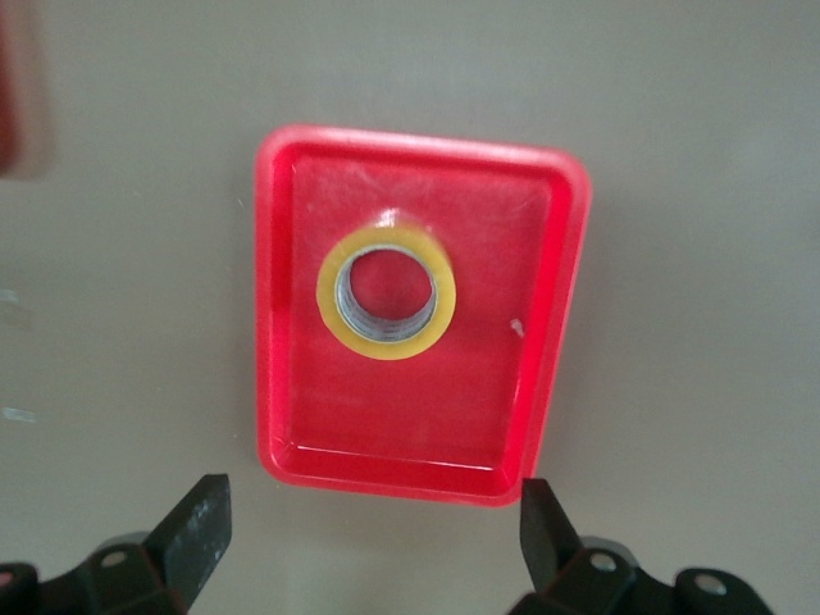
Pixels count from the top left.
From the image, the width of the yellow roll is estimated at 11.1 centimetres.
